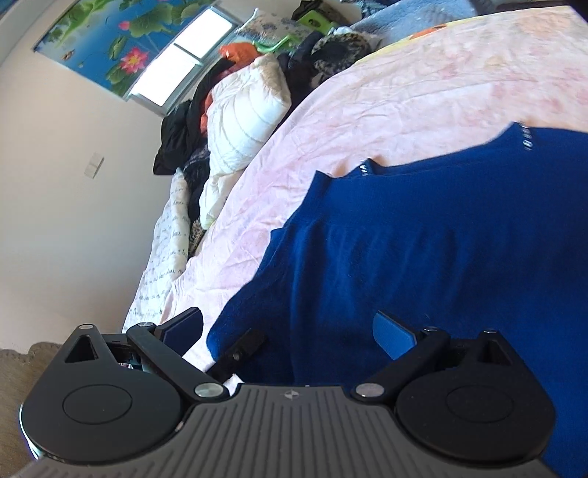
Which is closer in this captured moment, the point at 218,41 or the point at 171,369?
the point at 171,369

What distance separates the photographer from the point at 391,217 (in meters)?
0.240

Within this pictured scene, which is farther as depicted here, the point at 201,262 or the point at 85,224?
the point at 85,224

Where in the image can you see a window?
[184, 66]

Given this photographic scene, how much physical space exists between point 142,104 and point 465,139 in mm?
2137

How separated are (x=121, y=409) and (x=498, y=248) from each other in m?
0.209

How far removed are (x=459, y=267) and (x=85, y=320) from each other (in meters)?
2.459

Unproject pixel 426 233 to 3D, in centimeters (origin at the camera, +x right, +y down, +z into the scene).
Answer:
(11.0, -1.0, 20.2)

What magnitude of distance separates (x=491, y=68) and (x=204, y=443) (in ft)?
1.272

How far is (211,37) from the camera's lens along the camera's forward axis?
1.738m

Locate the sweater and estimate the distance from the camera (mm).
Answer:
(423, 239), 202 mm

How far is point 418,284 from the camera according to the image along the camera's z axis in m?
0.187

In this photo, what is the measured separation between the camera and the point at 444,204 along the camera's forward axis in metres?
0.199

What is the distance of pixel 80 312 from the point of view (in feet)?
5.561

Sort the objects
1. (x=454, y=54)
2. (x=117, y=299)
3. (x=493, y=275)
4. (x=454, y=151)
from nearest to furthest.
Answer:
1. (x=493, y=275)
2. (x=454, y=151)
3. (x=454, y=54)
4. (x=117, y=299)

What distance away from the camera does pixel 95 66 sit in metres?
1.327

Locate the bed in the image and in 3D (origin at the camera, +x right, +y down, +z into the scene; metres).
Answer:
(404, 85), at (0.163, -0.229, 0.317)

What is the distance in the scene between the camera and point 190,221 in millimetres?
924

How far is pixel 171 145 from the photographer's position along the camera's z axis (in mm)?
934

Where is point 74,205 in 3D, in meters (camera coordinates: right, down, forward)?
(-1.606, -0.297, 1.548)
